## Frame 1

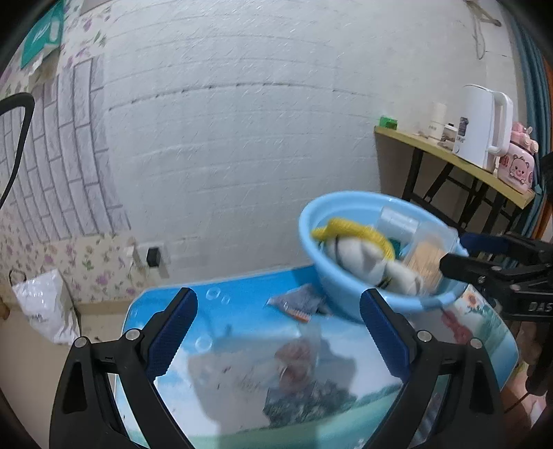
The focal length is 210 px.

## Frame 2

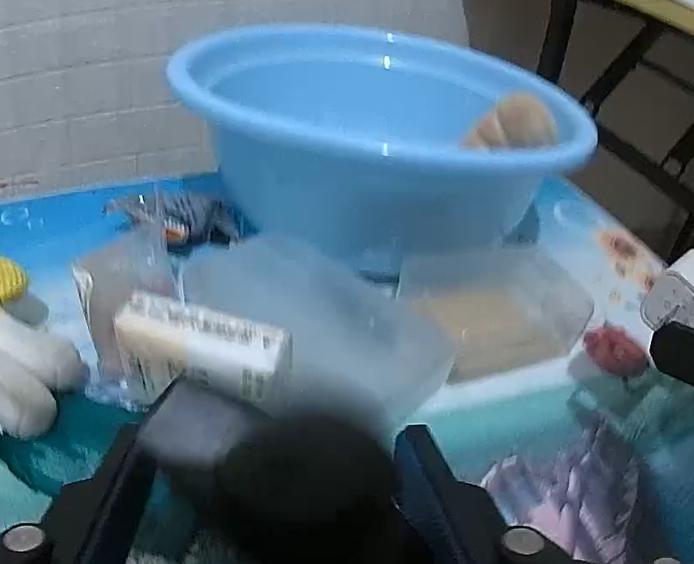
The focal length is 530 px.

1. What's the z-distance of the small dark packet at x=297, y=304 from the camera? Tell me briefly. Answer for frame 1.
Around 23.8 centimeters.
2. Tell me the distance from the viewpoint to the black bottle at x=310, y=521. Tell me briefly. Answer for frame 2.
It's roughly 8.6 centimeters from the lens.
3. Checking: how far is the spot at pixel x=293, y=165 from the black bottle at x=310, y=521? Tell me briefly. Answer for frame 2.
approx 16.7 centimeters
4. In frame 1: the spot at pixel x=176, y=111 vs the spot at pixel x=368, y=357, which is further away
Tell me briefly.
That would be the spot at pixel x=176, y=111.
